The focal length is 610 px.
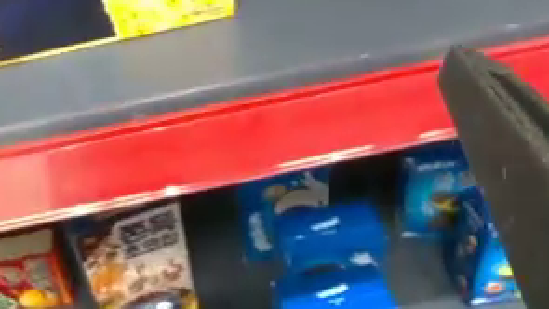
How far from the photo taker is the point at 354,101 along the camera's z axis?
32.4cm

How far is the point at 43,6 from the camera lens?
0.996 feet

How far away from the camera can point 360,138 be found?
338mm

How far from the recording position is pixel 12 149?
0.283 meters

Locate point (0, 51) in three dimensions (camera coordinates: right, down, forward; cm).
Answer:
(-14.8, -5.6, 30.8)

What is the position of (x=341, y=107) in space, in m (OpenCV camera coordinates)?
(0.033, -0.025, 0.324)

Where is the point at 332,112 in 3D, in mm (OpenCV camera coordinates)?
(28, -22, 325)

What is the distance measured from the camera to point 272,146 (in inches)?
12.76

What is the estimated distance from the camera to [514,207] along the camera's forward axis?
0.113 meters

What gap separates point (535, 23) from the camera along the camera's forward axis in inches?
13.29

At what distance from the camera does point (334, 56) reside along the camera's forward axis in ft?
1.032

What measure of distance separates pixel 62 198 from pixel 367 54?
0.559 feet

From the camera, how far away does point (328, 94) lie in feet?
1.045
